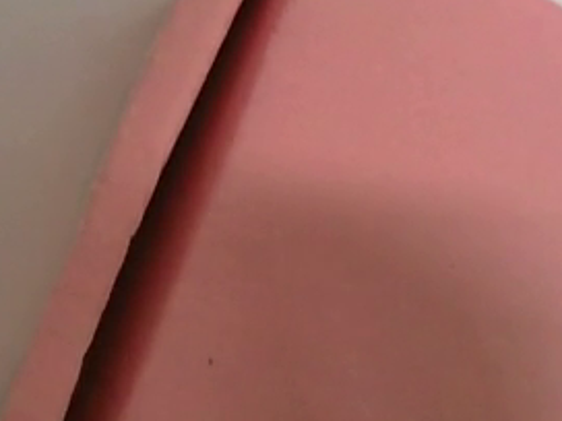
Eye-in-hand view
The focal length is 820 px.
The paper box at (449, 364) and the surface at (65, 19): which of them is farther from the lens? Looks like the surface at (65, 19).
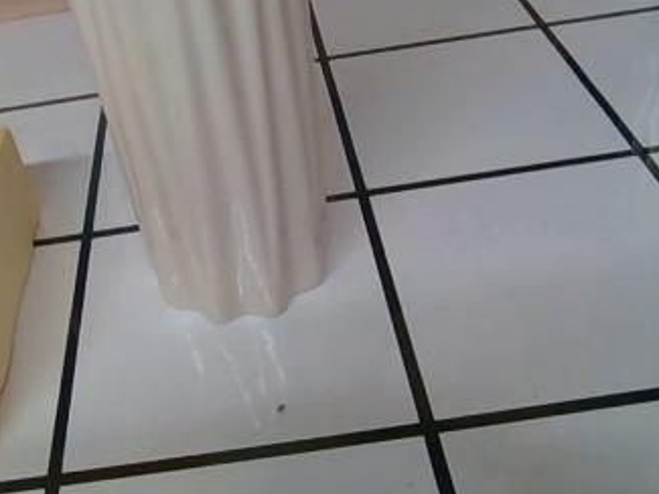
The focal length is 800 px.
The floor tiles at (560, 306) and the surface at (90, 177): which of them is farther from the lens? Looks like the surface at (90, 177).
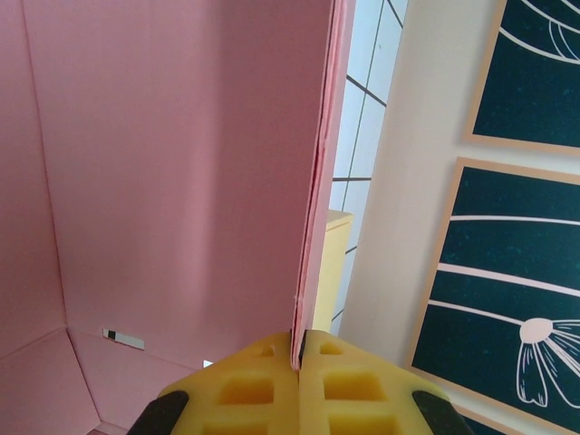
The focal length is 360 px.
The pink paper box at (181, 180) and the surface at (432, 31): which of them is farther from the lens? Looks like the surface at (432, 31).
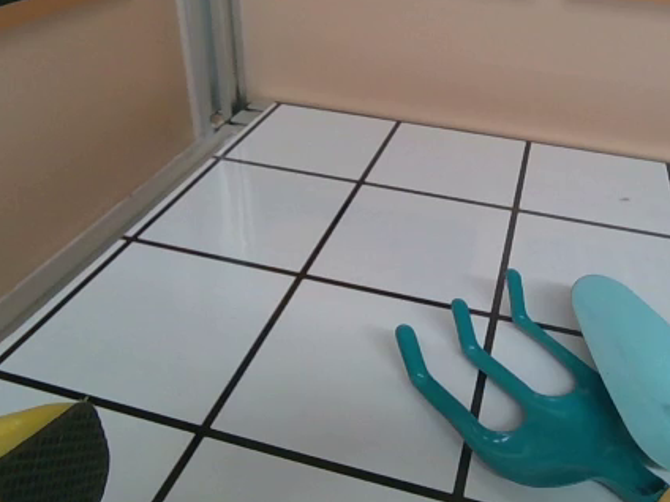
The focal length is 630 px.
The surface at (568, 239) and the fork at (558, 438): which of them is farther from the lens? Looks like the surface at (568, 239).
